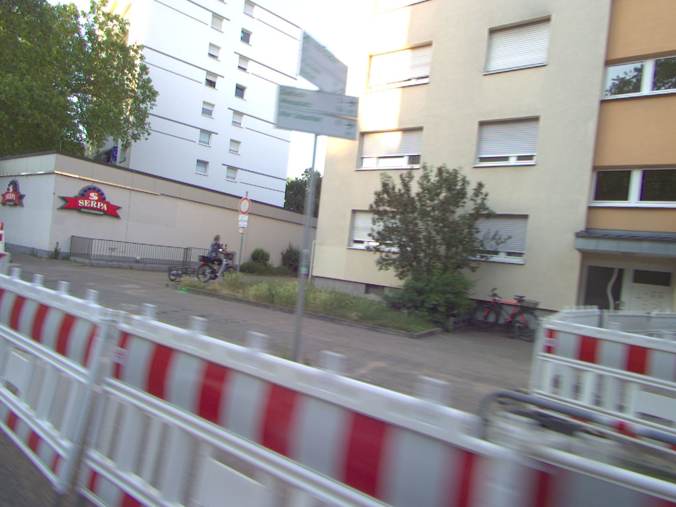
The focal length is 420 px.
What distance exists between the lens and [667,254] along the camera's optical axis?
31.3 ft

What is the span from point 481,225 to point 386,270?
3.46 meters

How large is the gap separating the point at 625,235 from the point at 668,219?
37.0 inches

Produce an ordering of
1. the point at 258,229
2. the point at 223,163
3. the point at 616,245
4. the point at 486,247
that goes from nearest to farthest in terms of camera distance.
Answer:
the point at 616,245, the point at 486,247, the point at 258,229, the point at 223,163

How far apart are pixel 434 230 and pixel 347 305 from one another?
3753 millimetres

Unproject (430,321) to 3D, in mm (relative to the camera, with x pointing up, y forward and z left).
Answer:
(-1619, 10353, -2298)

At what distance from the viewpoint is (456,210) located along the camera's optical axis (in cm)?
1322

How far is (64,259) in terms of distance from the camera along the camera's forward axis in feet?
57.9

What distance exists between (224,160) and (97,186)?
24.3 m

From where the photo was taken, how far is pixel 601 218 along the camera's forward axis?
11.5m

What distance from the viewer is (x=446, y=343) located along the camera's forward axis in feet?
29.2

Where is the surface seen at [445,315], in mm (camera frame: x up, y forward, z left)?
(-1531, 10677, -2747)

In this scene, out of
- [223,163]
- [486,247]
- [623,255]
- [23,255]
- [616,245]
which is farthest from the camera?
[223,163]

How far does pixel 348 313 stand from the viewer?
10132mm

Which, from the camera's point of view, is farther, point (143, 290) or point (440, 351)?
point (143, 290)

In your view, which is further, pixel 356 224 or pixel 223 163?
pixel 223 163

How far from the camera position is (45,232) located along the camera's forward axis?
17.6 m

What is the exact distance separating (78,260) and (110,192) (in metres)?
3.46

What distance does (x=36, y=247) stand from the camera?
59.2 feet

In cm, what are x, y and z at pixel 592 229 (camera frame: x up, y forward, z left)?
(63, 1153, -689)

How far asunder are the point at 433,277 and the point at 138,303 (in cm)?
737

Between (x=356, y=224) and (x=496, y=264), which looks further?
(x=356, y=224)

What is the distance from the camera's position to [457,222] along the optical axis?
36.5 ft
